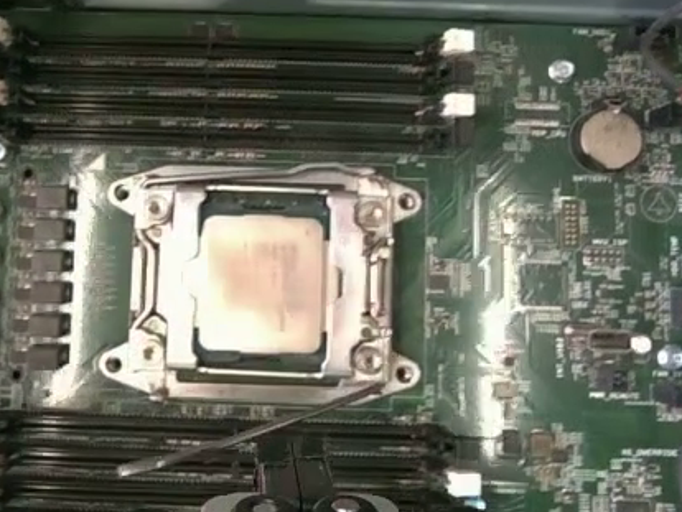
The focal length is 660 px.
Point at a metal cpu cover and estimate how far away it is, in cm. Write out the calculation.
Pixel: (262, 303)
Edges: (133, 283), (391, 285)
Apparent span = √((391 - 133)² + (285 - 283)²) = 258 px
Physical span ≈ 8.2 cm
Distance from the camera = focal length × physical span / apparent span = 660 × 8.2 / 258 = 21.0 cm
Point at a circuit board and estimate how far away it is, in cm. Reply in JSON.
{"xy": [544, 297], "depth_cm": 21.3}
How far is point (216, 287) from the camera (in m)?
0.21
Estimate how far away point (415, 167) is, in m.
0.22
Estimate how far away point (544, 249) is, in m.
0.21
